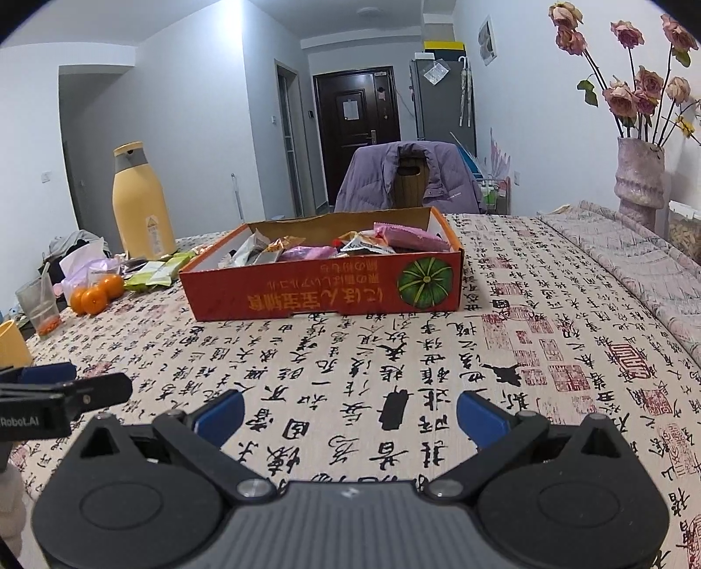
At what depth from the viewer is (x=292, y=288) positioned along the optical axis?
34.9 cm

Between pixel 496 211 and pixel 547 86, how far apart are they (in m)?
0.962

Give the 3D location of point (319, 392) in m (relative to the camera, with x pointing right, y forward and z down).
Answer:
(-0.026, 0.260, 0.062)

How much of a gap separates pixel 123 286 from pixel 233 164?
2.561 meters

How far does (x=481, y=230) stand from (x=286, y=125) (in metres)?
3.584

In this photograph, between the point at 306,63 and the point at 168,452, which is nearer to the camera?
the point at 168,452

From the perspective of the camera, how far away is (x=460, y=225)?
2.151 ft

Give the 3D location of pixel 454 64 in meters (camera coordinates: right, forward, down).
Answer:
(0.957, 2.254, -2.353)

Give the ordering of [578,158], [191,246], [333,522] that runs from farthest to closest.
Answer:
1. [578,158]
2. [191,246]
3. [333,522]

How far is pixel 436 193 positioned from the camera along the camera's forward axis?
1.196 metres

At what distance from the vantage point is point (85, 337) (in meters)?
0.393

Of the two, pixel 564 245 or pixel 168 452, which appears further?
pixel 564 245

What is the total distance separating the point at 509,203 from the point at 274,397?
6.988ft

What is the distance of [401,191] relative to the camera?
125.2cm

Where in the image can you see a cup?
(40,302)

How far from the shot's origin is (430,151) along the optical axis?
1.137 meters

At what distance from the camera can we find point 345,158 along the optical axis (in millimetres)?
4461

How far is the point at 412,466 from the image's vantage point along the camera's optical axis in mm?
189
